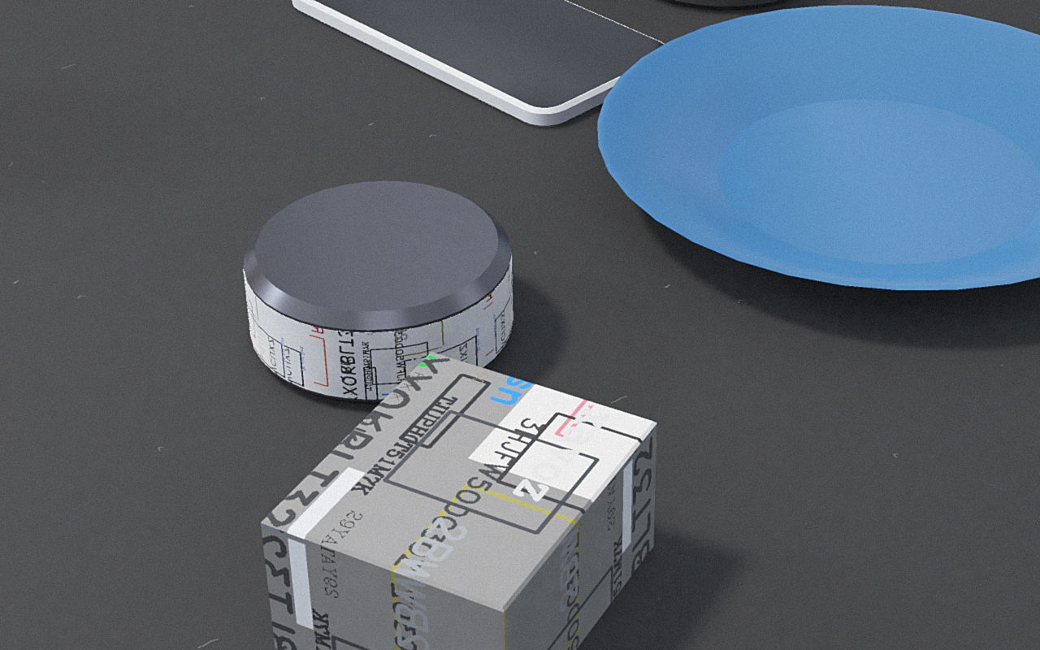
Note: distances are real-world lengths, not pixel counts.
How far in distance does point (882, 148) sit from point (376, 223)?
20.6 centimetres

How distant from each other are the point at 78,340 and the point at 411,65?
212 millimetres

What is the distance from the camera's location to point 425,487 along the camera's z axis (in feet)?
1.733

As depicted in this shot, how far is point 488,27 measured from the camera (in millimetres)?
829

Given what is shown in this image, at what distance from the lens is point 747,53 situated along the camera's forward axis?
31.09 inches

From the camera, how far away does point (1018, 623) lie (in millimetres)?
549

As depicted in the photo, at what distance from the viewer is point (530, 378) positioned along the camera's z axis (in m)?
0.644

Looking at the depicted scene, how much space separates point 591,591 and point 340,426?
119mm

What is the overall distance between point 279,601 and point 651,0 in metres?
0.411

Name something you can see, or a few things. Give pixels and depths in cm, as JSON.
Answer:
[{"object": "can", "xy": [376, 287], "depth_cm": 62.5}]

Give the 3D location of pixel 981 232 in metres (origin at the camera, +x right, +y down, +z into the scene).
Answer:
(0.159, -0.032, 0.703)

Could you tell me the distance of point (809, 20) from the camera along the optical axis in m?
0.802

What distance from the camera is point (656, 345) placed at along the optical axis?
2.157ft

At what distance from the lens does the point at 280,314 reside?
62.2 cm

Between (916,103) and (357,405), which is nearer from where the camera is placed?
(357,405)

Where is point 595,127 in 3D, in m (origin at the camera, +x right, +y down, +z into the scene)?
(0.029, -0.075, 0.776)

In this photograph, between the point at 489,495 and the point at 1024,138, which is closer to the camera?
the point at 489,495
